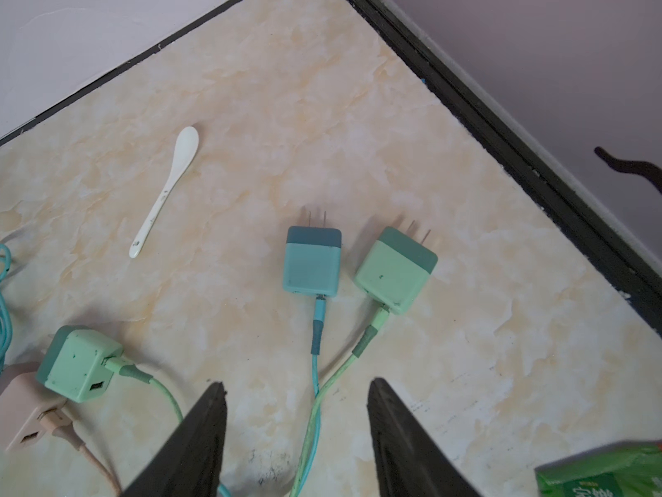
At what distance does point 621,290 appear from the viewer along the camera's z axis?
9.35 inches

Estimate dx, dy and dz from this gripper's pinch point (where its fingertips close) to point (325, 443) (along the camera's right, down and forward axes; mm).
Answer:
(8, 78, 101)

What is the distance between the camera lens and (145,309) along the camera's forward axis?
0.223m

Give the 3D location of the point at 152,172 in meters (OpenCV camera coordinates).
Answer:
(-0.181, -0.072, 0.257)

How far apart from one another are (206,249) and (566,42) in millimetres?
322

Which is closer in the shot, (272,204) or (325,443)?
(325,443)

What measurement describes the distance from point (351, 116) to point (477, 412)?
0.777ft

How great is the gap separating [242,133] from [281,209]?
0.089 m

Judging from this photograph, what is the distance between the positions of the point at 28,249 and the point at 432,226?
0.383 m

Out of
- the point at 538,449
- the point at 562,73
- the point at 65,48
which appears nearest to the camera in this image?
the point at 538,449

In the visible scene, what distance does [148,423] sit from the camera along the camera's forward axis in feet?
0.662

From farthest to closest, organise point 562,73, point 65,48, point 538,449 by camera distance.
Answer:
point 65,48, point 562,73, point 538,449

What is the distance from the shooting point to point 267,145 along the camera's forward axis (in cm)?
25.8

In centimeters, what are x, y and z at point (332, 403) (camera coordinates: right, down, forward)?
(-0.1, 10.2, 20.3)

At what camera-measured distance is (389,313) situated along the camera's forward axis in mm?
199

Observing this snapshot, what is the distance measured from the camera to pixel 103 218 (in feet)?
0.811

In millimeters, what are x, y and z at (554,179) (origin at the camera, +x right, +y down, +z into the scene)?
(202, -61, 283)

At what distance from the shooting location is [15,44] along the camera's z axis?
0.255 m

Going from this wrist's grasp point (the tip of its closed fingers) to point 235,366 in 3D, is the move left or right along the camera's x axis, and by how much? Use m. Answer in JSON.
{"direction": "left", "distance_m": 0.061}

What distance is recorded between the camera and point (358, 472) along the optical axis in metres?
0.193

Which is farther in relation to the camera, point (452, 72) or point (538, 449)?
point (452, 72)

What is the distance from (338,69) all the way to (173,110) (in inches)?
7.05

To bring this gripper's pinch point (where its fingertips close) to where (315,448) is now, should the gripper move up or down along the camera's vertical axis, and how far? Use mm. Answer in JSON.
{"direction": "down", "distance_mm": 79}

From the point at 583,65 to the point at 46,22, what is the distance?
511mm

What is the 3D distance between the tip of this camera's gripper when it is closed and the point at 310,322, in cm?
12.1

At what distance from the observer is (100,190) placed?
0.836ft

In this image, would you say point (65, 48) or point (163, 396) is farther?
point (65, 48)
